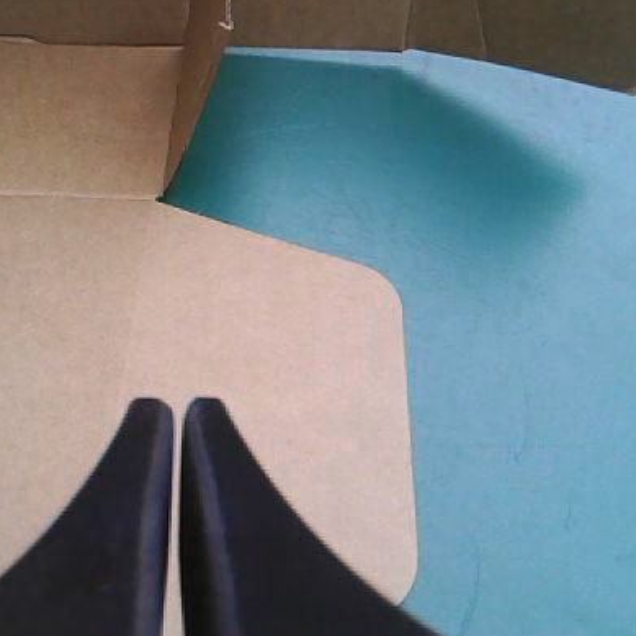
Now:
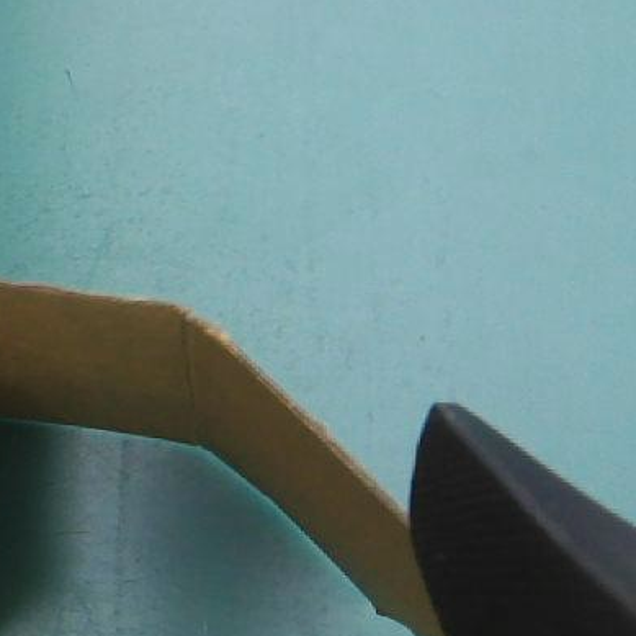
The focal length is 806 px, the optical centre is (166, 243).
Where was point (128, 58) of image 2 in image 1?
out of view
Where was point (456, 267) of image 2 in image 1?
out of view
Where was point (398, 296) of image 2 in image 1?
out of view
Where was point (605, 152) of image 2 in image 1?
out of view
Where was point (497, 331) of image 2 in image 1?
out of view
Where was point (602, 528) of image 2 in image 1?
on the gripper
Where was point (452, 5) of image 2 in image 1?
out of view
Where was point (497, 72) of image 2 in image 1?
out of view
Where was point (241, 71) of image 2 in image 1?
out of view
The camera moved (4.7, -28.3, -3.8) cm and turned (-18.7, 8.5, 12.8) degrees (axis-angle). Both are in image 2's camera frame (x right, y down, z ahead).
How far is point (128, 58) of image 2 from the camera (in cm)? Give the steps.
Match in image 1: out of view, so can't triangulate
Estimated depth ≈ 42.4 cm
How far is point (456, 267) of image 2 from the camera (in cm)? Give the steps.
Match in image 1: out of view, so can't triangulate
Estimated depth ≈ 38.5 cm
